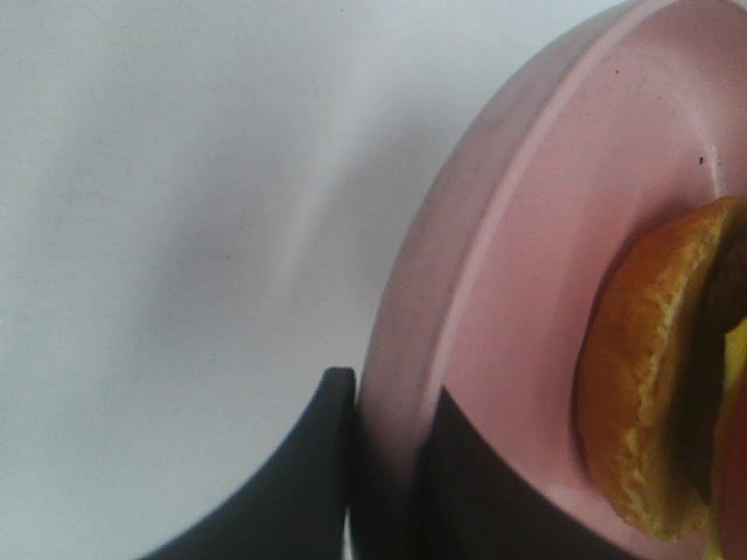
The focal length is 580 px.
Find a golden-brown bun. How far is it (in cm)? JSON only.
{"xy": [636, 373], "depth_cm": 14.8}
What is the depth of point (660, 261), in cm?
15.6
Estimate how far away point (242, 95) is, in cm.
21.5
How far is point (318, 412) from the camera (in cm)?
9.5
